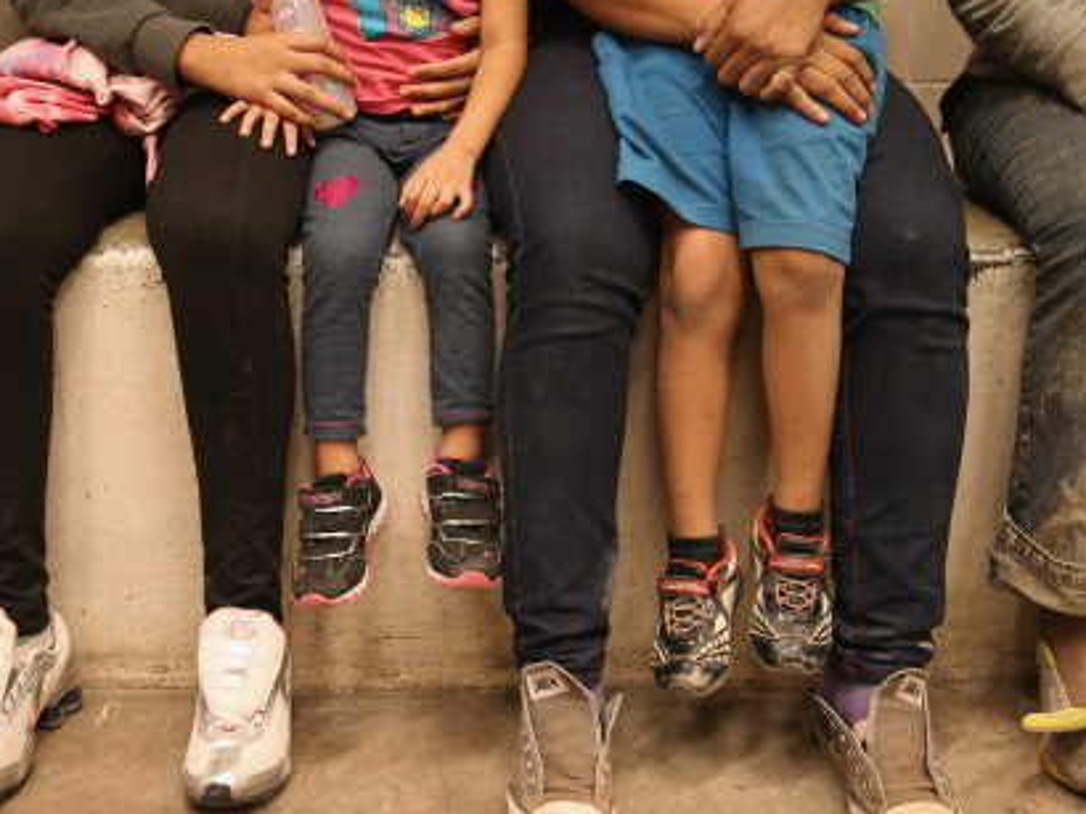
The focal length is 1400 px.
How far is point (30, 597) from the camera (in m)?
1.454
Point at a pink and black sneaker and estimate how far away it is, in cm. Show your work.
Pixel: (337, 536)
Edge pixels: (319, 605), (361, 460)
Size in pixels = sqrt((361 - 319)**2 + (605 - 460)**2) = 151 px
Real size ~ 15.1 cm
Depth = focal length * real size / size in pixels = 1400 * 15.1 / 151 = 140.0 cm
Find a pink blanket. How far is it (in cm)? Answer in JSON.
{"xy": [70, 94], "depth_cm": 152.2}
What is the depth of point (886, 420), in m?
1.351
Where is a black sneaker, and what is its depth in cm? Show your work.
Pixel: (790, 597)
Edge pixels: (766, 499), (795, 669)
Size in pixels = sqrt((795 - 766)**2 + (669 - 499)**2) = 172 px
Real size ~ 16.9 cm
Depth = focal length * real size / size in pixels = 1400 * 16.9 / 172 = 137.6 cm
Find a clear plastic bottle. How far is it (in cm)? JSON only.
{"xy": [300, 17], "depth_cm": 150.1}
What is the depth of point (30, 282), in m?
1.403
